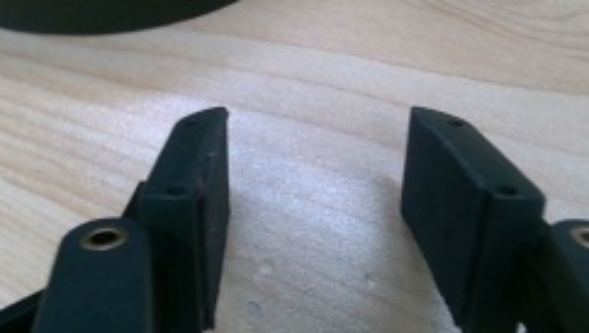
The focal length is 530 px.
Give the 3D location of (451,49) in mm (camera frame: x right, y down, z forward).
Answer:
(39, -29, 131)

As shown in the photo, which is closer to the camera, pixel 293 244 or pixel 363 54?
pixel 293 244

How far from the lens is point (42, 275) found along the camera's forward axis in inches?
4.06

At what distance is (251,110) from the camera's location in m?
0.121

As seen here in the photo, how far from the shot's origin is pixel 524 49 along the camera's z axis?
0.431 ft

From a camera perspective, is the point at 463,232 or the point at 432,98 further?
the point at 432,98

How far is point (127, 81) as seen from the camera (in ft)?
0.407

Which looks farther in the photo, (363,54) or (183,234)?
(363,54)

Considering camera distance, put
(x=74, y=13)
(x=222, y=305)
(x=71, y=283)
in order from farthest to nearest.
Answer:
(x=74, y=13) > (x=222, y=305) > (x=71, y=283)

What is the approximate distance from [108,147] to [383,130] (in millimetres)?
62

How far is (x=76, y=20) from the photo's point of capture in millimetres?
124

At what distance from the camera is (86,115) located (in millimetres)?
119

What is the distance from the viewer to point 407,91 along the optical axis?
4.91 inches

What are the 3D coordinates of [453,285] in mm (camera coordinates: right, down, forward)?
(24, 18, 81)

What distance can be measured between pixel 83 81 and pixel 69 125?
12mm

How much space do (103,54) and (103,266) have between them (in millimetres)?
80

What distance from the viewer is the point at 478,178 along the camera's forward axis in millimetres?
74

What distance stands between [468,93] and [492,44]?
17mm

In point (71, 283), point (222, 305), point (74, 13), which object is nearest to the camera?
point (71, 283)

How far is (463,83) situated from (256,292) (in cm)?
6.9

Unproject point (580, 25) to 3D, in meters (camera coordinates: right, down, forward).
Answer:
(0.073, -0.036, 0.135)

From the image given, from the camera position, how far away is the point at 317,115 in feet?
0.396

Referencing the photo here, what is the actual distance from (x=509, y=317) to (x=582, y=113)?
0.222 ft
